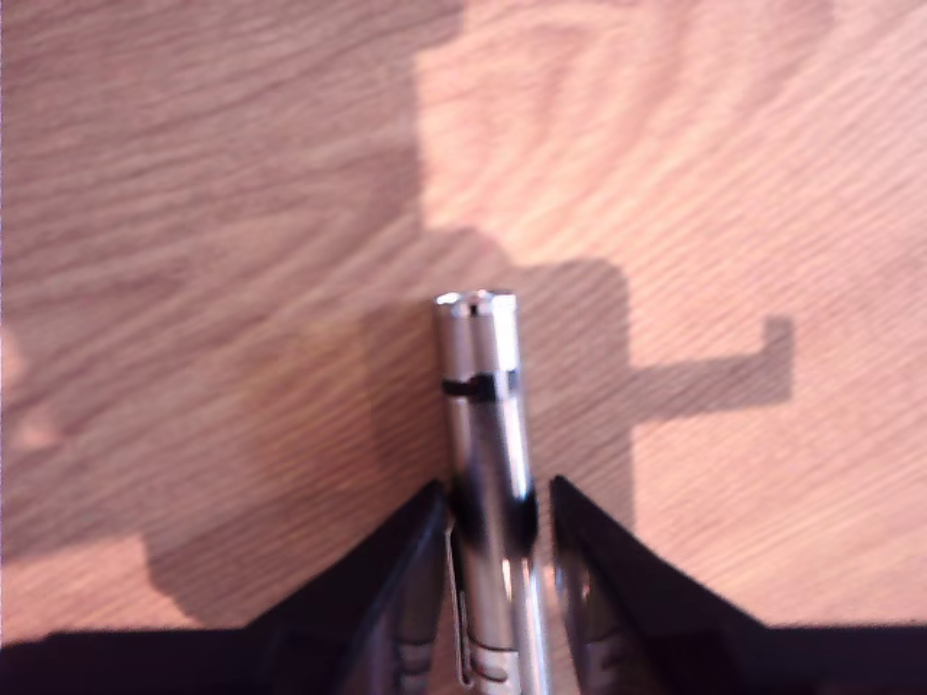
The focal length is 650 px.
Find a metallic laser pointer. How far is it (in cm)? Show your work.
Location: (494, 563)
Opposite edges: (451, 497), (534, 490)
Size in pixels = √((534 − 451)² + (497 − 490)²) = 83 px
Actual size ≈ 1.6 cm
Distance = focal length × actual size ÷ size in pixels = 650 × 1.6 ÷ 83 = 12.5 cm
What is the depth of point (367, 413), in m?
0.14
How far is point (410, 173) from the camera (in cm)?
13.0
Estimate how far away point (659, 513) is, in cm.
15.1
